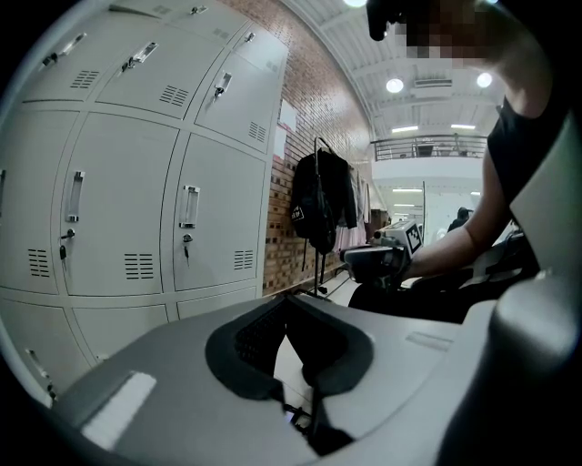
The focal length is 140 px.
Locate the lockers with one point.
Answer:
(136,200)

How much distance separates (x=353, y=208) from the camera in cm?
105.5

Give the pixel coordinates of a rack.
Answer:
(316, 164)
